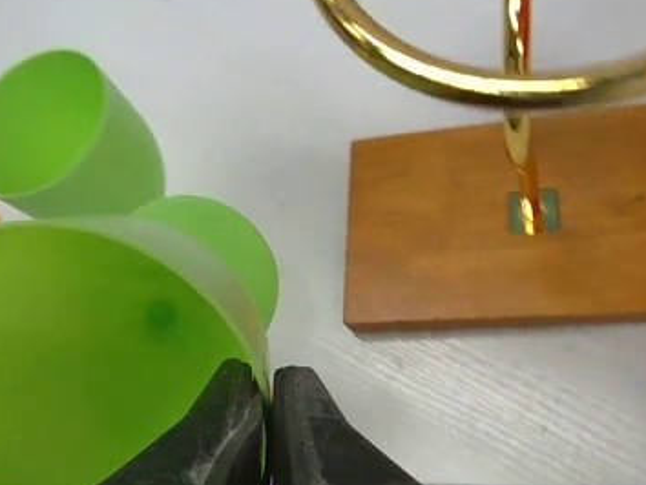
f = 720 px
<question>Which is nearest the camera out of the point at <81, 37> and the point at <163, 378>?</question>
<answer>Looks like the point at <163, 378>.</answer>
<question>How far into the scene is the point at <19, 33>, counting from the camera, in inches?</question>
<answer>About 25.0 inches from the camera.</answer>
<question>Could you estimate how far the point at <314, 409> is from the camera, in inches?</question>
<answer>The camera is 4.4 inches from the point at <314, 409>.</answer>
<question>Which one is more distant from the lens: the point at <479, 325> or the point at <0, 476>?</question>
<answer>That's the point at <479, 325>.</answer>
